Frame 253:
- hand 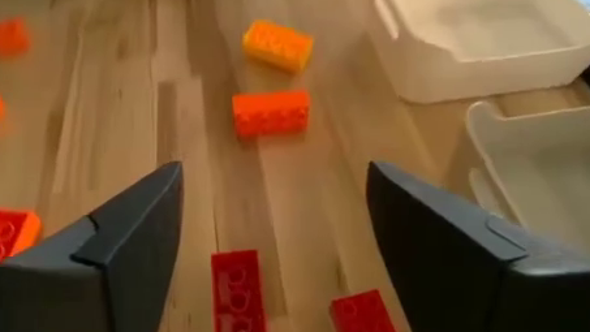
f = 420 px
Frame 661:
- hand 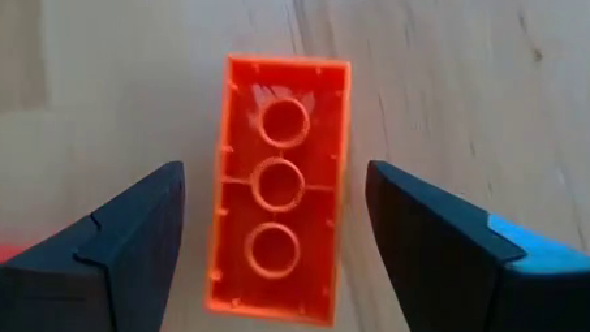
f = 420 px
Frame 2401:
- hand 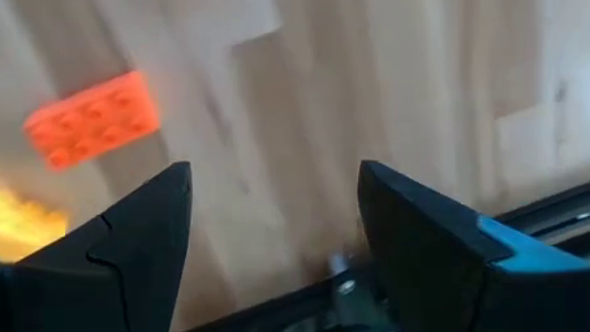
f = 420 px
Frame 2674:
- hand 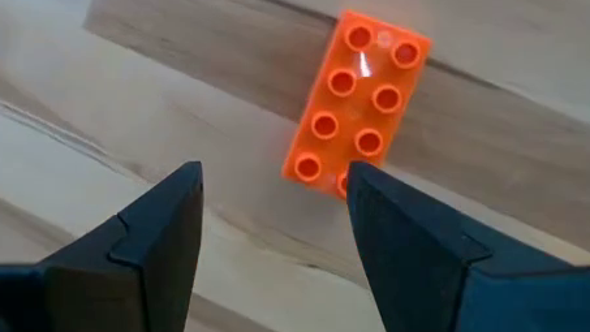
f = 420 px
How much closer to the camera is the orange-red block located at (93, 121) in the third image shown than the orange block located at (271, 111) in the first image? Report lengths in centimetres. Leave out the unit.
13.4
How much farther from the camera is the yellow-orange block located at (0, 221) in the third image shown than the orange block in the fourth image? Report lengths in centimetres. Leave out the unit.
9.5
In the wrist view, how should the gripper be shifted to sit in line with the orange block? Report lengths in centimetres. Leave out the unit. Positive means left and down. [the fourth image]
(-3.0, -0.5)
